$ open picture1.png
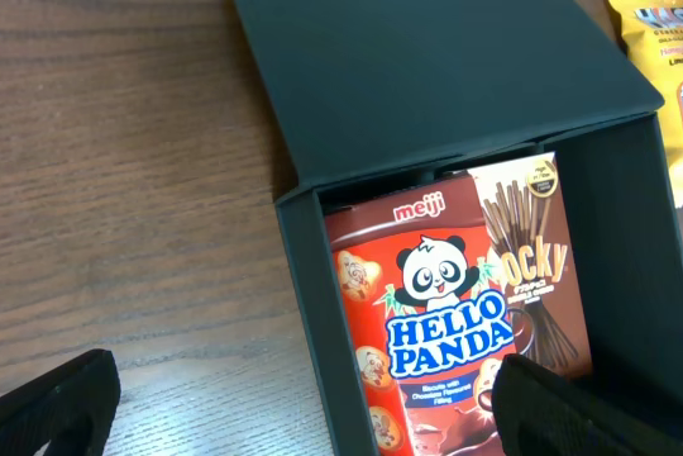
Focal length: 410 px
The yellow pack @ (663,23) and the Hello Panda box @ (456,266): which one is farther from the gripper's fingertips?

the yellow pack

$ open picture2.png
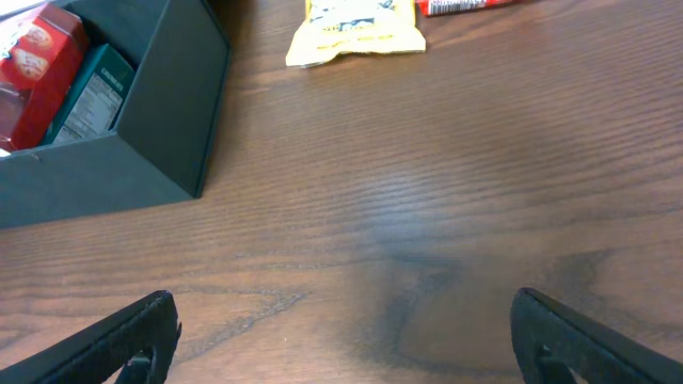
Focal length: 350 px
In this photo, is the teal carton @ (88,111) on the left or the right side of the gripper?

left

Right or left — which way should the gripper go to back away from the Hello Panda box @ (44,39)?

right

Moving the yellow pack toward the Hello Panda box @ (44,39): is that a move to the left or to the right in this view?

left

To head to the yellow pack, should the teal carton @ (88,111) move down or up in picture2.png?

up

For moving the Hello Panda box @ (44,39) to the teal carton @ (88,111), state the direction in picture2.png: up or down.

down

